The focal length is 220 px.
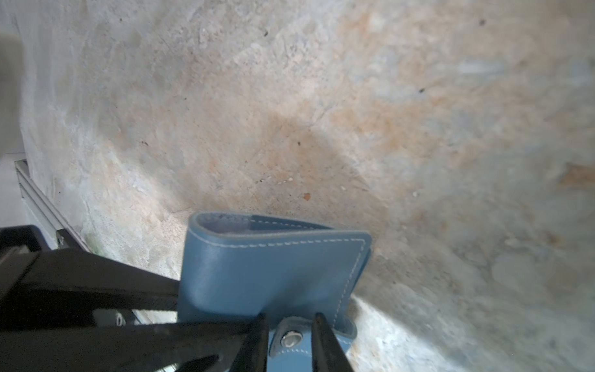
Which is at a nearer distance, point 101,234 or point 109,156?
point 109,156

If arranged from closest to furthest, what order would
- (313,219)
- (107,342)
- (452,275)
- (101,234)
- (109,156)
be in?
1. (107,342)
2. (452,275)
3. (313,219)
4. (109,156)
5. (101,234)

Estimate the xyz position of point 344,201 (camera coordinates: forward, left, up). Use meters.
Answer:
(0.102, -0.021, -0.007)

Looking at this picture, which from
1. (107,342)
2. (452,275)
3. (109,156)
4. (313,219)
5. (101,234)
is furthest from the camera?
(101,234)

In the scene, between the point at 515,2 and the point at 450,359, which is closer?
the point at 515,2

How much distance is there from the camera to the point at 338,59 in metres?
0.094

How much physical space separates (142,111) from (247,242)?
158 mm

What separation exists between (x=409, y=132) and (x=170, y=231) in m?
0.183

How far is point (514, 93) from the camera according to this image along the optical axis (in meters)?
0.072

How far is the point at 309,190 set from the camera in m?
0.110

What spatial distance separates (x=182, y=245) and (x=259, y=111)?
0.407 ft

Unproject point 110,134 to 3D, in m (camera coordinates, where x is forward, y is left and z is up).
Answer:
(0.198, 0.175, 0.045)

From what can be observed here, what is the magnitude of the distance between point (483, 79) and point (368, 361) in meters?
0.123

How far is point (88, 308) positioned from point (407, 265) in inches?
4.90

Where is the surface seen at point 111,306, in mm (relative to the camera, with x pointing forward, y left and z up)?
(75, 69, -42)

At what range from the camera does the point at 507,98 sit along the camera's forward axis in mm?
73

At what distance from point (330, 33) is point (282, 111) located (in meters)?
0.036

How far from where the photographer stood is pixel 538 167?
2.83 inches

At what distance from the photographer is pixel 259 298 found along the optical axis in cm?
8.2

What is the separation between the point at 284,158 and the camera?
4.48 inches

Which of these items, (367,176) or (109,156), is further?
(109,156)

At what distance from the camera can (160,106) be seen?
6.13 inches

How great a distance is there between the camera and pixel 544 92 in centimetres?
6.9
